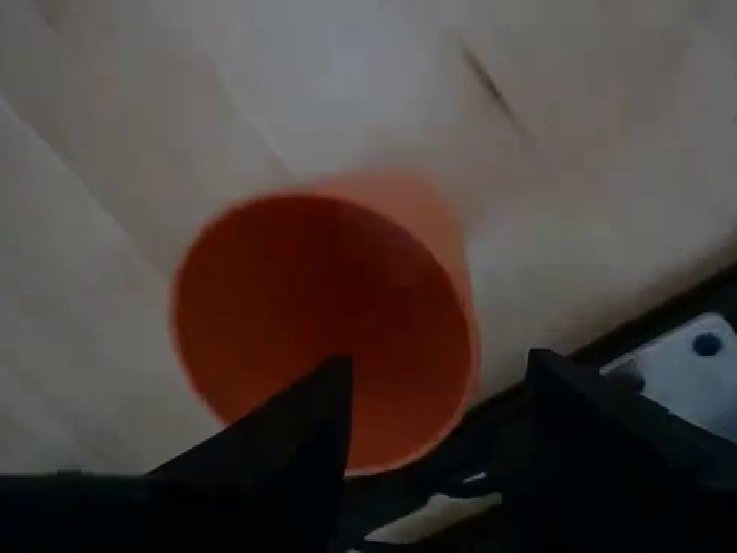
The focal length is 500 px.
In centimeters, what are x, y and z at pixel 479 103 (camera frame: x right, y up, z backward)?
(4.9, 7.5, -21.7)

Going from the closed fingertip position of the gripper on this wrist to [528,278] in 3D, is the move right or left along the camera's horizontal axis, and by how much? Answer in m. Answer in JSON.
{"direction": "right", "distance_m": 0.059}

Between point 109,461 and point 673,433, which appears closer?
point 673,433

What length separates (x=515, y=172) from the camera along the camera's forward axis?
22.0cm

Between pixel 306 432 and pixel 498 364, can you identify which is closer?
pixel 306 432

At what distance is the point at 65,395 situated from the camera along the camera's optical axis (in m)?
0.31

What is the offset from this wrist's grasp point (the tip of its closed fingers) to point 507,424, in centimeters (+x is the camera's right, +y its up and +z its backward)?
(5.0, -5.1, -12.5)

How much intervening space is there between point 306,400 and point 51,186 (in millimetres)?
260

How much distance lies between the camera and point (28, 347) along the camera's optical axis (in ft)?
1.00

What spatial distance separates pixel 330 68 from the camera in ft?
0.74

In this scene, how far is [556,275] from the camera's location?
0.23 metres

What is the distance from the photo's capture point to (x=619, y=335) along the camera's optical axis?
0.727 ft

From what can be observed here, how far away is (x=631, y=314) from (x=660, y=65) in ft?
0.35

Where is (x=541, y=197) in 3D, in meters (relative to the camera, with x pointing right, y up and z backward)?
(0.077, 0.035, -0.220)

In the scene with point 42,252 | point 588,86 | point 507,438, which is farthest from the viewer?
point 42,252

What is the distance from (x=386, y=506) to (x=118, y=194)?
21.3 centimetres

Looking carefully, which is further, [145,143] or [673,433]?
[145,143]

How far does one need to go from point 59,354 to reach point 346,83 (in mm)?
228

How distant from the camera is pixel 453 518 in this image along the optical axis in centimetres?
26.2

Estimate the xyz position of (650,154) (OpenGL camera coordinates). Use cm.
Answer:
(11.9, 5.1, -20.6)

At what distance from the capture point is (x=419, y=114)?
223 millimetres

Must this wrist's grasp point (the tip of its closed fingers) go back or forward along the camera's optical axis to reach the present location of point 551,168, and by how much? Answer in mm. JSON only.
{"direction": "forward", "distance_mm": 107}

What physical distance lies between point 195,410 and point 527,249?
202mm

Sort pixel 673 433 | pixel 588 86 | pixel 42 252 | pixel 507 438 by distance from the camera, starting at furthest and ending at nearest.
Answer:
pixel 42 252
pixel 507 438
pixel 588 86
pixel 673 433

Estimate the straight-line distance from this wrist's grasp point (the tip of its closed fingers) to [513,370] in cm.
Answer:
14.7

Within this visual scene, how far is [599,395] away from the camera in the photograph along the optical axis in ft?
0.26

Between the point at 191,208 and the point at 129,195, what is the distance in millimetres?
35
